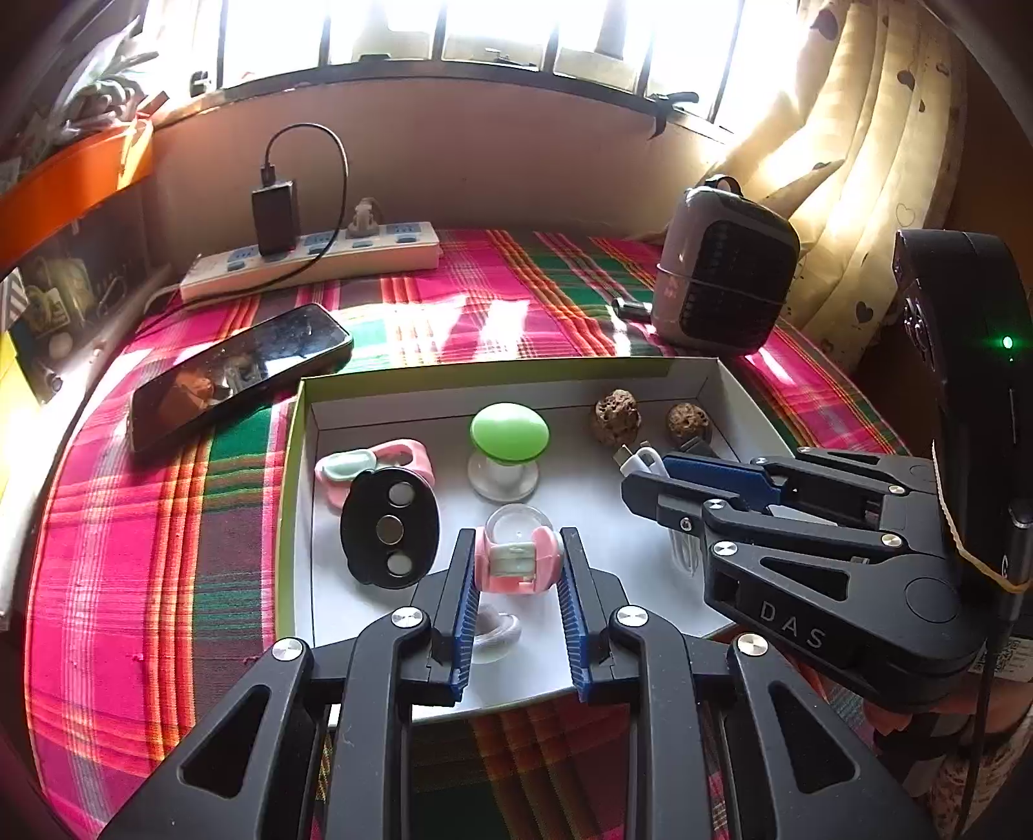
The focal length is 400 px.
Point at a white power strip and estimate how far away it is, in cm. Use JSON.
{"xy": [407, 246], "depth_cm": 31.3}
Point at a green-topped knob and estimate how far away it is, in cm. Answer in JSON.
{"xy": [511, 433], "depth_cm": 16.5}
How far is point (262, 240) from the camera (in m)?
0.273
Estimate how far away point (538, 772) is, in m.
0.103
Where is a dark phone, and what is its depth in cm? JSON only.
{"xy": [227, 377], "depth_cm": 19.4}
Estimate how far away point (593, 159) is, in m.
0.431
